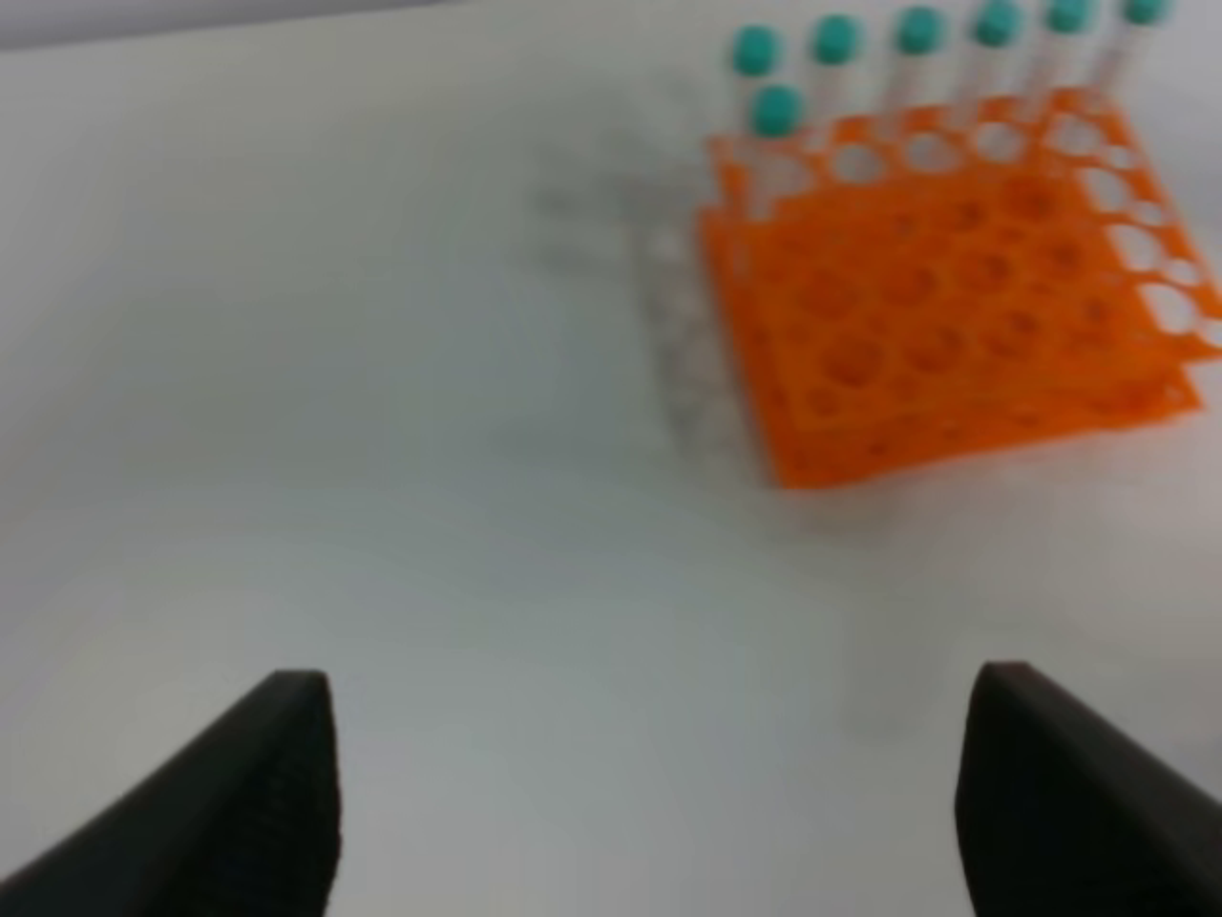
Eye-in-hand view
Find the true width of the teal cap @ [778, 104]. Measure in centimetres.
Close to 1.9 centimetres.
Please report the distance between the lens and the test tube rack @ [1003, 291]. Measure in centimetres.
Depth: 51.2 centimetres.
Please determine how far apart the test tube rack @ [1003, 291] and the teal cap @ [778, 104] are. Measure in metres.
The distance is about 0.132 metres.
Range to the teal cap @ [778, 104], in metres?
0.471 metres or so.
